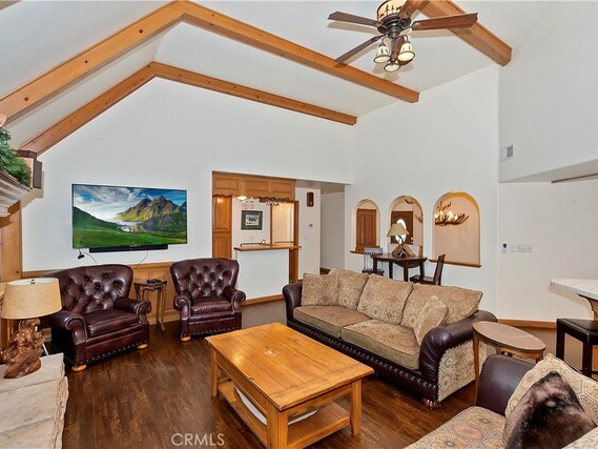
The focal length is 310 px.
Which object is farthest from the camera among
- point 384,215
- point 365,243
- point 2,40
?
point 365,243

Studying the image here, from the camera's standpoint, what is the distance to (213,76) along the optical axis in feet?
15.7

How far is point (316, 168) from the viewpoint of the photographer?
6401mm

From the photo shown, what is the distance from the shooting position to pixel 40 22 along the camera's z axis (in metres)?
1.95

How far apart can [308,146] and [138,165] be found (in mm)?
3206

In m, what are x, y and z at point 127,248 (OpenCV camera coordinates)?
(-2.51, 0.35, 4.40)

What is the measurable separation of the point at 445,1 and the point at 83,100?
416 centimetres

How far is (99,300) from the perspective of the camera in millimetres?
3790

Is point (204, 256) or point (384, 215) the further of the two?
point (384, 215)

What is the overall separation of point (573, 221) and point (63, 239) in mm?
7151

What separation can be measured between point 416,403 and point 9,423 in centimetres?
292

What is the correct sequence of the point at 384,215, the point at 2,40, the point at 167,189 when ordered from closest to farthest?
1. the point at 2,40
2. the point at 167,189
3. the point at 384,215

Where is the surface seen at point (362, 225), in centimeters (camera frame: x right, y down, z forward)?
(184, 3, 908)

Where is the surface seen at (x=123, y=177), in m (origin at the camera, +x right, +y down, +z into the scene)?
(-2.58, -0.69, 4.42)

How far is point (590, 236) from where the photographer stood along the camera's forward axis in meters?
4.52

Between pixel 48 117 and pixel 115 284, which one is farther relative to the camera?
pixel 115 284

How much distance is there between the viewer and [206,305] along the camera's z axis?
4.15 meters

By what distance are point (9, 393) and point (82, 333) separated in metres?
1.19

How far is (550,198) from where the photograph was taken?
15.2 feet

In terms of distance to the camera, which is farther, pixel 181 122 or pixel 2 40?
pixel 181 122

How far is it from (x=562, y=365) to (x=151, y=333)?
14.6 ft

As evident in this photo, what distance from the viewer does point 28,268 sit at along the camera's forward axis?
3823mm

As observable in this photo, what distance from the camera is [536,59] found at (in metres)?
3.94
